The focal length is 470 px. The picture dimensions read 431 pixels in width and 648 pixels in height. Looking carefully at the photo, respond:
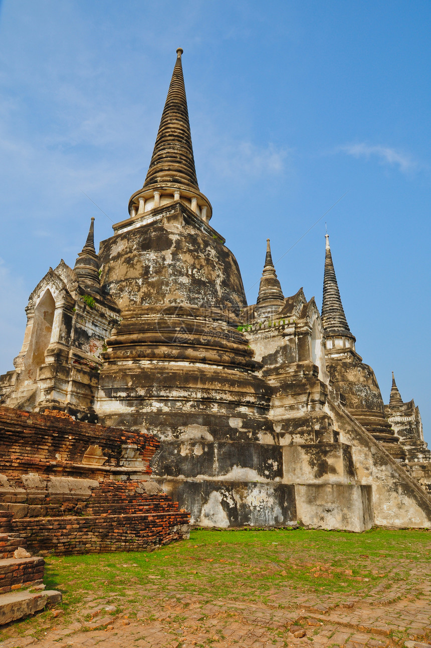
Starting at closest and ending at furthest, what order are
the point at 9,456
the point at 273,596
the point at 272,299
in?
the point at 273,596
the point at 9,456
the point at 272,299

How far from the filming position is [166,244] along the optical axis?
1642 cm

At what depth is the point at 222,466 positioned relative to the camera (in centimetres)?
1150

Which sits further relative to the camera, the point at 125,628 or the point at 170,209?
the point at 170,209

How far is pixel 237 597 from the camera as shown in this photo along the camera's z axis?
16.4 ft

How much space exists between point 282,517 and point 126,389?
17.5 ft

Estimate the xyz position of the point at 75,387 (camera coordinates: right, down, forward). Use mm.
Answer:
(-3724, 1698, 12508)

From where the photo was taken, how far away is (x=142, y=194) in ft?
64.8

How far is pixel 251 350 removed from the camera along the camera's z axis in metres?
15.7

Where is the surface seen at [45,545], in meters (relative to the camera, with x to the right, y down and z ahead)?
(-2.35, 3.06, 6.48)

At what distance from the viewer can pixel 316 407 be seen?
44.4 ft

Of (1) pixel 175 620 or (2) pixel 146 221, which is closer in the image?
(1) pixel 175 620

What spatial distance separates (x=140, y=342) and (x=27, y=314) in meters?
3.56

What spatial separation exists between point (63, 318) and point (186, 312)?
3968mm

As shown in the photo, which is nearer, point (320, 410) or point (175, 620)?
point (175, 620)

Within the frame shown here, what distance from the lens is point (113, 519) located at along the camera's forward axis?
292 inches

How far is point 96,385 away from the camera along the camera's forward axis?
43.3 feet

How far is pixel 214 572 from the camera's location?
6.20 meters

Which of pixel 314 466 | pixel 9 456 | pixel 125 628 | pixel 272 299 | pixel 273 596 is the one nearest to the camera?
pixel 125 628

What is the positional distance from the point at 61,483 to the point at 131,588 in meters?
2.69

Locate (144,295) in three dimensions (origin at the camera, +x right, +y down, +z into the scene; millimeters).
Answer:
(-2372, -956, 15680)

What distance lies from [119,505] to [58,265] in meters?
8.59

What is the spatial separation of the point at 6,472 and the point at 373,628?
5255 mm
